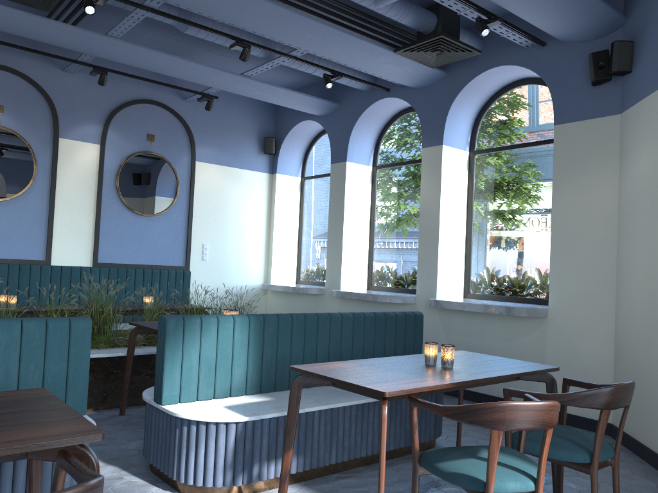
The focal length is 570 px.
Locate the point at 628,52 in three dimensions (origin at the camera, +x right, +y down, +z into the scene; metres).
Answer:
(2.40, -1.56, 4.57)

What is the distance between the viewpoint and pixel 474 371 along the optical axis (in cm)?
303

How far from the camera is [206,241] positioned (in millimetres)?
8073

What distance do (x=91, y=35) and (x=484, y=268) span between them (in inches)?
186

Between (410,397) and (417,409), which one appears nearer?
(410,397)

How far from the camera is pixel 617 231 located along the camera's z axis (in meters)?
4.74

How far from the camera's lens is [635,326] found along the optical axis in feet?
14.2

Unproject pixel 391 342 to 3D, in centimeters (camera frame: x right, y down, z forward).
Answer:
(47, 74, 436)

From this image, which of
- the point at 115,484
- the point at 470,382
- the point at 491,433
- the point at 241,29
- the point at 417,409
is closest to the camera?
the point at 491,433

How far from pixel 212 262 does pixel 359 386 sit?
5908mm

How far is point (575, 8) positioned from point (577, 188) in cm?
149

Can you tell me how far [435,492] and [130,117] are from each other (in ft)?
19.8

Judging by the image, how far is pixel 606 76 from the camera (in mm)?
4783

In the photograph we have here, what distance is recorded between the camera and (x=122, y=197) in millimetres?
7284

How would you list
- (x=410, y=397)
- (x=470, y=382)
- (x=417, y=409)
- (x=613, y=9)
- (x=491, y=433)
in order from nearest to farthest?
(x=491, y=433), (x=410, y=397), (x=470, y=382), (x=417, y=409), (x=613, y=9)

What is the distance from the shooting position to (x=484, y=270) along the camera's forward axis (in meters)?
6.31

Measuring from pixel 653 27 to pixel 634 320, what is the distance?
2211 mm

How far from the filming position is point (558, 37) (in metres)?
5.10

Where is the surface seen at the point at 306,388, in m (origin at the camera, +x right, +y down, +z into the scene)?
(-0.15, 0.96, 3.84)

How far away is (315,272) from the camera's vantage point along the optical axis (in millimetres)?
8614

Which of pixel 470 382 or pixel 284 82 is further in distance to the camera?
pixel 284 82

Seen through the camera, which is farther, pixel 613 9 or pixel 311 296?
pixel 311 296

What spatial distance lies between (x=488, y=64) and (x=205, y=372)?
4.31 meters
